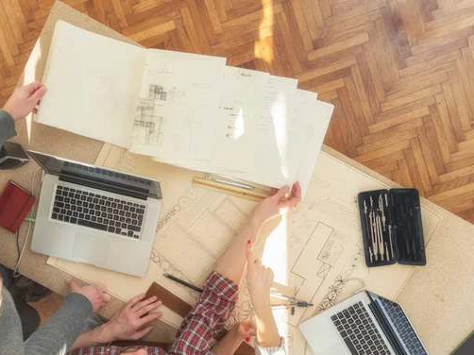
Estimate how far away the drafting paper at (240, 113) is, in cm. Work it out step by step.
Edge pixels: (246, 69), (231, 171)
True span across the view ≈ 29.4 cm
Span in the image = √((246 − 231)² + (171 − 69)²) = 103 px
Focal length ≈ 440 px
Depth = focal length × true span ÷ span in the image = 440 × 29.4 ÷ 103 = 125.6 cm
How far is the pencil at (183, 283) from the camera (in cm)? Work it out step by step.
Edge pixels: (164, 274), (202, 291)
True span across the view ≈ 12.1 cm
Span in the image = √((202 − 164)² + (291 − 274)²) = 42 px
Depth = focal length × true span ÷ span in the image = 440 × 12.1 ÷ 42 = 126.8 cm
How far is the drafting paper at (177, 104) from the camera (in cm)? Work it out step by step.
Edge pixels: (187, 53), (167, 159)
True span across the view ≈ 30.8 cm
Span in the image = √((187 − 167)² + (159 − 53)²) = 108 px
Depth = focal length × true span ÷ span in the image = 440 × 30.8 ÷ 108 = 125.5 cm
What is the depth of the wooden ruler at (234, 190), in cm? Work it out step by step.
Edge pixels: (192, 179), (264, 198)
True span across the view ≈ 21.5 cm
Span in the image = √((264 − 192)² + (198 − 179)²) = 74 px
Depth = focal length × true span ÷ span in the image = 440 × 21.5 ÷ 74 = 127.8 cm
